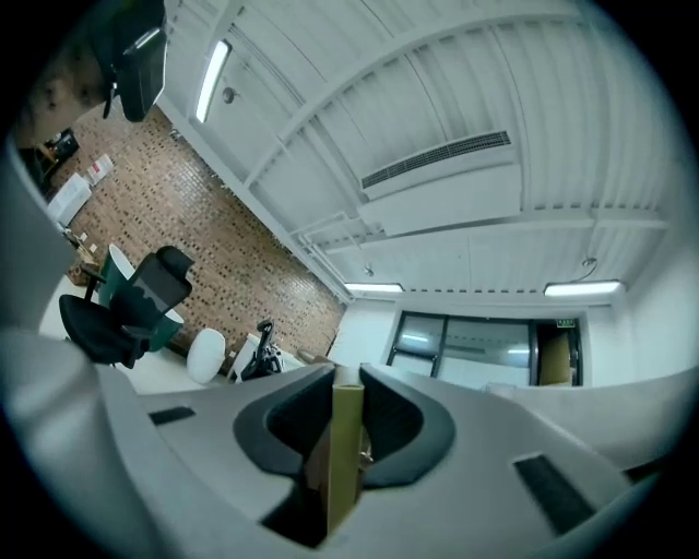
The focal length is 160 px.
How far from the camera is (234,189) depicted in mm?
2207

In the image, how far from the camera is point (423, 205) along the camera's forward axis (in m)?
1.430

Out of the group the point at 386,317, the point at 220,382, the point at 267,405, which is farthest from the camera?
the point at 386,317

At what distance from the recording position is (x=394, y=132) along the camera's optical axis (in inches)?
50.43

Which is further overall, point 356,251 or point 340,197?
point 356,251

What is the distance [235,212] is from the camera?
227.2cm

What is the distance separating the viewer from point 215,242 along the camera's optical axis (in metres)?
2.068

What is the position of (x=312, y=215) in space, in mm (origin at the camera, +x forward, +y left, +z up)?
(2641, 598, 1056)

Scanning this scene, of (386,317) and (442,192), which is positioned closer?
(442,192)

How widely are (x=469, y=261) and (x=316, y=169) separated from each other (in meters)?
2.451

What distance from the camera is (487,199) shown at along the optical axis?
1098mm

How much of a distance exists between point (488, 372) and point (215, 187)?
212.14 inches

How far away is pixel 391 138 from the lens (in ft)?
4.386

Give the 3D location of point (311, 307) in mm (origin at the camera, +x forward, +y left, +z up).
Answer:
(3364, 765, -609)

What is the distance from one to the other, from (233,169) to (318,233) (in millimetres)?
1877

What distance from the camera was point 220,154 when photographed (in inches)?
77.43

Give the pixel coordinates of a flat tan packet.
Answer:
(342, 470)

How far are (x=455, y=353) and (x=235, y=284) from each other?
391.1 centimetres
